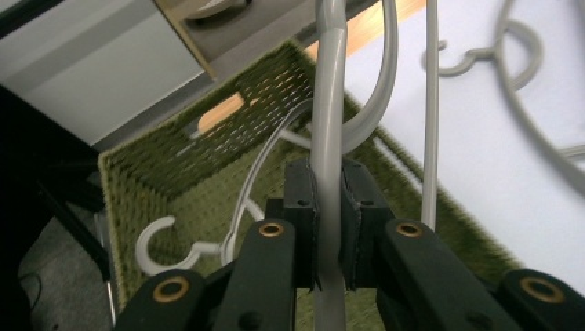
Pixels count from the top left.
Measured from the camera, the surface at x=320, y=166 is 95 mm away.
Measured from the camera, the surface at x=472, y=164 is 326 mm away.
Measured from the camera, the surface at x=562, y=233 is 272 mm away.
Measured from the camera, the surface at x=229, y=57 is 1562 mm away.
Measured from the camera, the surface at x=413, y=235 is 70 mm away.
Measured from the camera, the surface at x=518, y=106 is 334 mm away.
